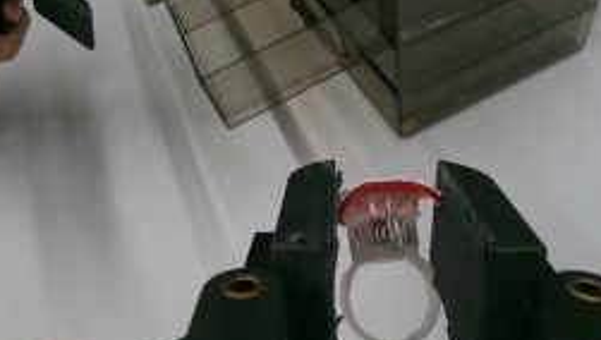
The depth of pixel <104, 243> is 299 mm.
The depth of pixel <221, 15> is 399 mm.
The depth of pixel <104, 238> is 302 mm.
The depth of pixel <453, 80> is 280 mm.
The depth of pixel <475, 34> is 261 mm.
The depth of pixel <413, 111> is 284 mm.
